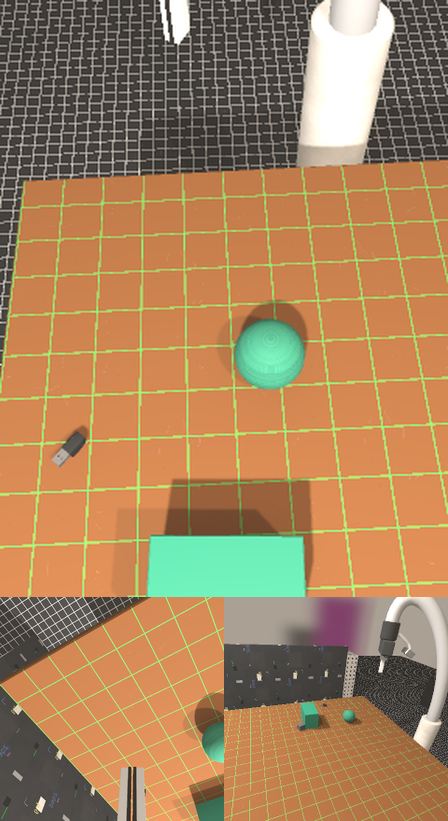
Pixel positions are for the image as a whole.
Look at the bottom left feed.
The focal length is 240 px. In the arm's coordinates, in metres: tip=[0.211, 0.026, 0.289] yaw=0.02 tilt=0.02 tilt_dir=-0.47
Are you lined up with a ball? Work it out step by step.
Ball: pixel (223, 742)
Spot straight below the gripper: (130, 654)
Error right in the picture ≈ 0.120 m
Error up in the picture ≈ -0.099 m
Picture right, in the arm's axes = (cos(yaw), sin(yaw)) = (cos(0.02), sin(0.02)) = (1.000, 0.020)
Picture up, in the arm's axes = (-sin(yaw), cos(yaw)) = (-0.020, 1.000)
Move = error right · picture right + error up · picture up = 0.120 · (1.000, 0.020) + (-0.099) · (-0.020, 1.000) = (0.122, -0.097) m
Target = tip + move = (0.211, 0.026) + (0.122, -0.097) = (0.333, -0.071) m
Distance to move = √(0.122² + (-0.097)²) = 0.156 m
Lined up (within 0.02 m)? 0.156 ≥ 0.02, so no
